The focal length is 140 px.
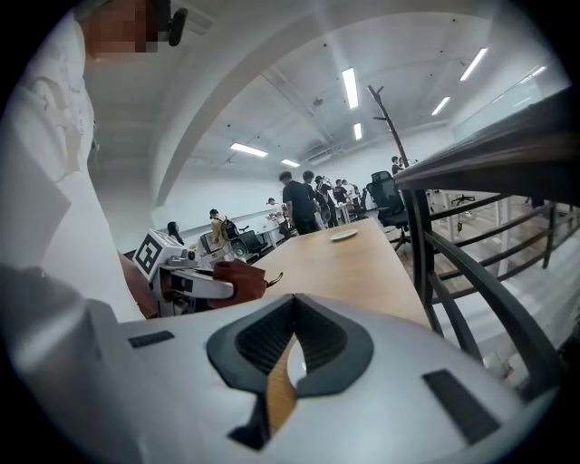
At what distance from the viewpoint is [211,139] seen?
262.3 centimetres

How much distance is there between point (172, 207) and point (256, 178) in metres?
2.753

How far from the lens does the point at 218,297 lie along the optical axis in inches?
6.81

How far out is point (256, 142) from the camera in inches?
135.50

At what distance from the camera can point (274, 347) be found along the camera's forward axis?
0.075 m

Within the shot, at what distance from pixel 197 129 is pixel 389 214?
8.641 ft

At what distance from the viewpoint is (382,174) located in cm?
183.7

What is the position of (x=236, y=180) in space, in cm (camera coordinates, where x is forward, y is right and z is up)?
(396.1, -167.6, 152.9)

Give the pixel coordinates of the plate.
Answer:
[296,366]

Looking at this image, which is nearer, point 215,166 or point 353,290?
point 353,290

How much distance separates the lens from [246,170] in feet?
13.944

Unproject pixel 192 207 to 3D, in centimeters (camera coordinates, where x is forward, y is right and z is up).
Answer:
(296.5, -245.1, 54.6)

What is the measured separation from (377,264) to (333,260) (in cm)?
18.2

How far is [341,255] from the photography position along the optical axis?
55.7 centimetres

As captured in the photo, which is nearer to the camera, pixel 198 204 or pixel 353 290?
pixel 353 290

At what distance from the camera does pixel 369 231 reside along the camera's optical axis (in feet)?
2.311

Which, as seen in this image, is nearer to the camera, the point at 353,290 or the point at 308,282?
the point at 353,290

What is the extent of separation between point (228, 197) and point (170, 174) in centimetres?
220.2
